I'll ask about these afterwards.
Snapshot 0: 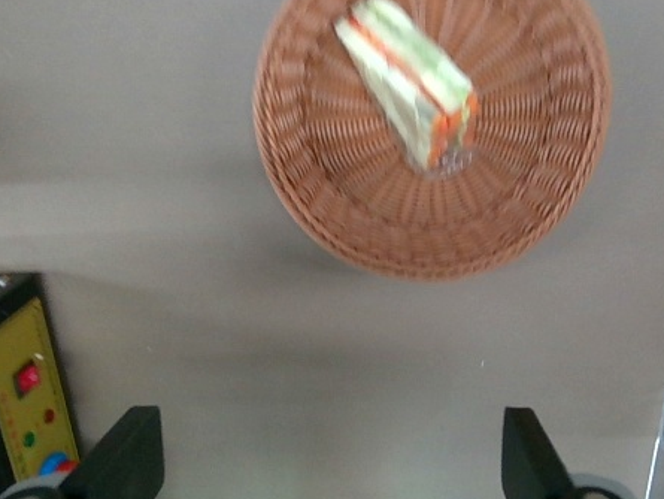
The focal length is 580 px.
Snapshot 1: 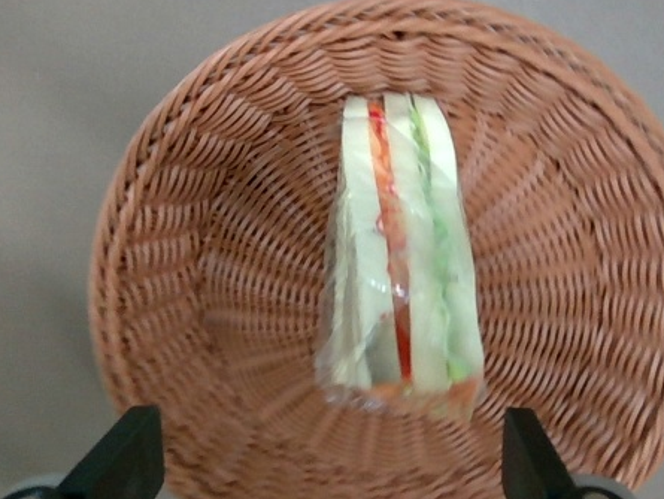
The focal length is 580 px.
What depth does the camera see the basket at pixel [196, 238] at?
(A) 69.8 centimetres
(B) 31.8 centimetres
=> (B) 31.8 centimetres
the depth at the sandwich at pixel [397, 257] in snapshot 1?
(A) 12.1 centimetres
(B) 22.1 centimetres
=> (B) 22.1 centimetres
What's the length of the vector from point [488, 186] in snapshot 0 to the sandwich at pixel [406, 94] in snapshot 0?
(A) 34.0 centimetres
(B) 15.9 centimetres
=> (B) 15.9 centimetres
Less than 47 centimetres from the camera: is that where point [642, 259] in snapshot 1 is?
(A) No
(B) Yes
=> (B) Yes
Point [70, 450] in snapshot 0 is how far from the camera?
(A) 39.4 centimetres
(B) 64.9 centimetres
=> (B) 64.9 centimetres
